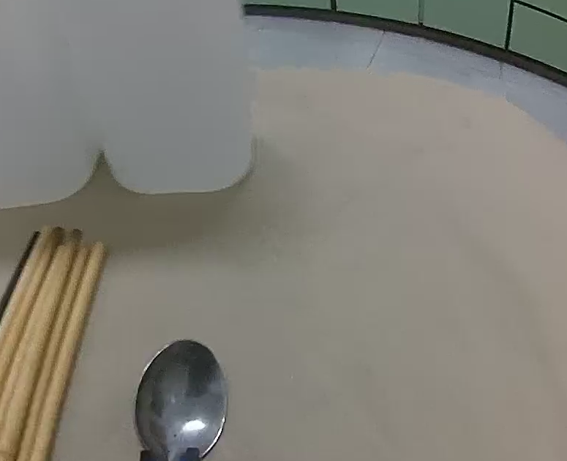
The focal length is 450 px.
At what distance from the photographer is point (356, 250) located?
0.592 feet

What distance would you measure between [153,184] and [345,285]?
95 mm

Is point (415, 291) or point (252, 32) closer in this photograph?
point (415, 291)

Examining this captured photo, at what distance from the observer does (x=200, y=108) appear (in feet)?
0.557

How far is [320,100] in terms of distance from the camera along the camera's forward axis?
26.8 centimetres

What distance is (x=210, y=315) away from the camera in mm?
158

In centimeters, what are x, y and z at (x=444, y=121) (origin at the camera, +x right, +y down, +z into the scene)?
(9.9, -6.9, 25.6)

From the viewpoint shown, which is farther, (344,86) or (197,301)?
(344,86)

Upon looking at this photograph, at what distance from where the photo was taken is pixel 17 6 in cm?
12.2

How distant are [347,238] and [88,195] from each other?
0.125m

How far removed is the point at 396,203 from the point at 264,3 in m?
1.988

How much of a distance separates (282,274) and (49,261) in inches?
3.97

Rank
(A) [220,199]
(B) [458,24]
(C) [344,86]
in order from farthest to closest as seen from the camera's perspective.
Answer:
(B) [458,24] → (C) [344,86] → (A) [220,199]

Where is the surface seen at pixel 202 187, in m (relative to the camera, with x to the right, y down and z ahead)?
(-0.036, -0.020, 0.201)

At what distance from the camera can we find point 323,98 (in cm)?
27.0

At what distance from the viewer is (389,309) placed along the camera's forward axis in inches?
6.30

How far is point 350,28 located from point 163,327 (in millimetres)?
1881

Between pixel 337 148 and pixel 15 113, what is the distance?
0.152 metres

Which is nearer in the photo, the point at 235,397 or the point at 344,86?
the point at 235,397

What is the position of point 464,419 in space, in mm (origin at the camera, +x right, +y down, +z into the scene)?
(63, 56, 131)

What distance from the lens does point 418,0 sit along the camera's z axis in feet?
5.335

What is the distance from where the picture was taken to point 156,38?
140 millimetres

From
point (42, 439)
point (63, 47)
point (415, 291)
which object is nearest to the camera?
point (42, 439)
